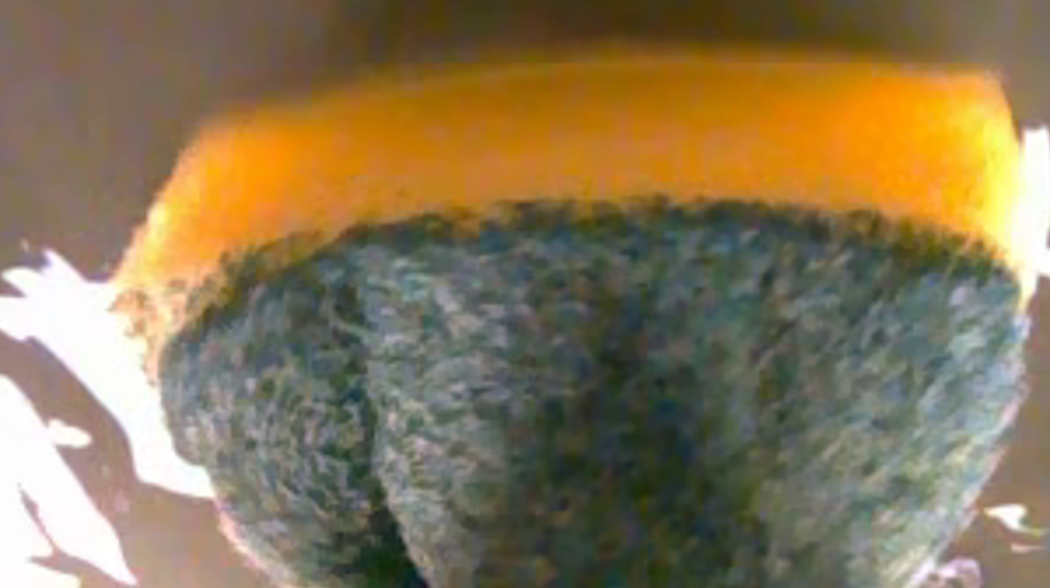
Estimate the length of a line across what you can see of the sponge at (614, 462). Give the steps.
True span: about 4.9 cm
Endpoints: (204, 462), (995, 462)
Span in the image = 995 - 204 = 791 px
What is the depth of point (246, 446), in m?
0.068
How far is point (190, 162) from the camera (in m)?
0.082
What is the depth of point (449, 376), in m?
0.065
